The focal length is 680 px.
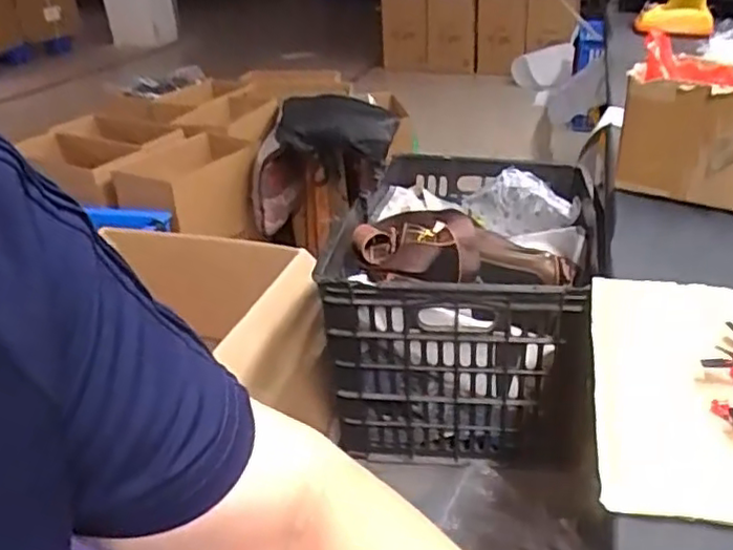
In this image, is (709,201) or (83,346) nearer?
(83,346)

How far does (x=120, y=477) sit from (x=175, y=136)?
179.6 centimetres

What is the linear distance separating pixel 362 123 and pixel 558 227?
29.01 inches

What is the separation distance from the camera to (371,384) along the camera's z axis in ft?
2.85

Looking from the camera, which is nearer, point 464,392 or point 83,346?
point 83,346

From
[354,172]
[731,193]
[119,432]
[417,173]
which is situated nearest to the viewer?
[119,432]

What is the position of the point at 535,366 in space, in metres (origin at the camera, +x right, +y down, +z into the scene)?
(0.208, 0.113, 0.805)

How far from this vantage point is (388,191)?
1056mm

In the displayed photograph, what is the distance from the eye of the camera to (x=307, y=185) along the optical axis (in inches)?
70.42

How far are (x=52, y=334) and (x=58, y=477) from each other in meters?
0.04

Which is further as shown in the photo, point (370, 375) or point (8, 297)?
point (370, 375)

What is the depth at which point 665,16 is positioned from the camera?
1.86 meters

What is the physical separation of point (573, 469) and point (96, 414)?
718 millimetres

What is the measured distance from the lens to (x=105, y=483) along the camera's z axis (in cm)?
23.8

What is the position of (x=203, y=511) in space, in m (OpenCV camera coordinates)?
(-0.062, 0.092, 0.268)

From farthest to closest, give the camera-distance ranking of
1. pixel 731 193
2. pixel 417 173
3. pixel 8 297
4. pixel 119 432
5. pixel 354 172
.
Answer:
1. pixel 354 172
2. pixel 417 173
3. pixel 731 193
4. pixel 119 432
5. pixel 8 297

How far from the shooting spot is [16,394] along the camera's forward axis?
21.1cm

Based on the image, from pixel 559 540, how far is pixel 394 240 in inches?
16.82

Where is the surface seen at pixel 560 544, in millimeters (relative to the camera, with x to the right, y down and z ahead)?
(238, 331, 789)

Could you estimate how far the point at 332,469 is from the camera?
12.73 inches

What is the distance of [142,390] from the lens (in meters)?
0.26

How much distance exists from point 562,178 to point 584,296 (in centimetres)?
39.2

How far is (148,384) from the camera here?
258mm
